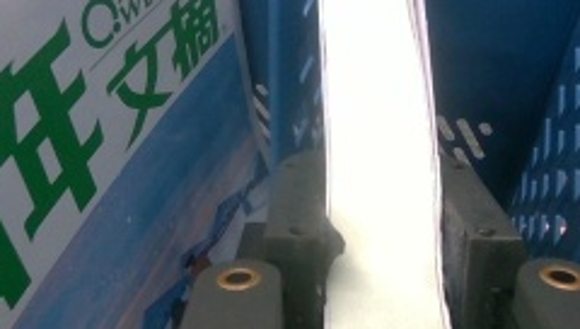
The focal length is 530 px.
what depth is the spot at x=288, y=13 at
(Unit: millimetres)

104 mm

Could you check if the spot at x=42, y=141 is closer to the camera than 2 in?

No

